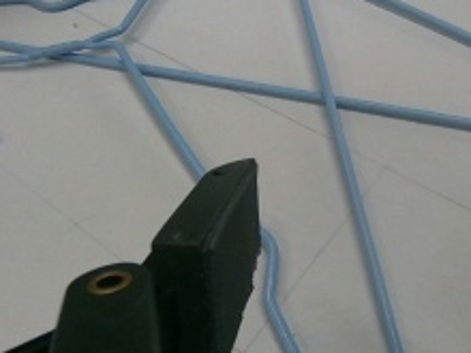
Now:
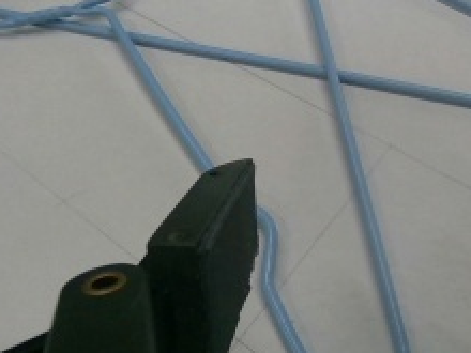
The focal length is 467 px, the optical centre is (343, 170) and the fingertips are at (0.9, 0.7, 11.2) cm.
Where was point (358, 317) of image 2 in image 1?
[355, 331]
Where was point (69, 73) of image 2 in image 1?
[81, 103]
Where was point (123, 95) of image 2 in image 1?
[131, 123]
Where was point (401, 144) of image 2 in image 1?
[396, 165]
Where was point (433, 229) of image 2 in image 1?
[427, 246]
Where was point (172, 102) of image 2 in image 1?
[178, 128]
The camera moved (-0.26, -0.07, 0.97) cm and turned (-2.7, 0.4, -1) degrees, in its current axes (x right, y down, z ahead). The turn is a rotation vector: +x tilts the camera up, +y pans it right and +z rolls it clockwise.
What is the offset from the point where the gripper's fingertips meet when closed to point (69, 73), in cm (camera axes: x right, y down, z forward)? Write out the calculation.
Match in image 1: (81, 103)
Lens distortion: small
With the camera's turn undone = (81, 103) rotated by (2.7, -0.4, 1) degrees = (76, 75)
Shift in x = 76 - 69 = 7 px, too small to triangulate
Estimated depth ~ 21.7 cm
Right of the camera ~ -12.9 cm
Down from the camera ~ -4.5 cm
Offset = (right, down, depth) - fingertips = (-12.9, -4.5, 21.7) - (0.9, 0.7, 11.2) = (-13.8, -5.2, 10.5) cm
Between the fingers? no
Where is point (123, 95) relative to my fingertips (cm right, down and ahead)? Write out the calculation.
Match in image 1: (131, 123)
Lens distortion: small
With the camera's turn undone = (131, 123) rotated by (2.7, -0.4, 1) degrees = (127, 97)
Shift in x = 127 - 123 = 4 px, too small to triangulate
Estimated depth ~ 20.9 cm
Right of the camera = (x - centre x) * depth / focal length = (123 - 343) * 20.9 / 467 = -9.8 cm
Down from the camera = (y - centre y) * depth / focal length = (95 - 170) * 20.9 / 467 = -3.4 cm
Offset = (right, down, depth) - fingertips = (-9.8, -3.4, 20.9) - (0.9, 0.7, 11.2) = (-10.7, -4.1, 9.7) cm
Between the fingers? no
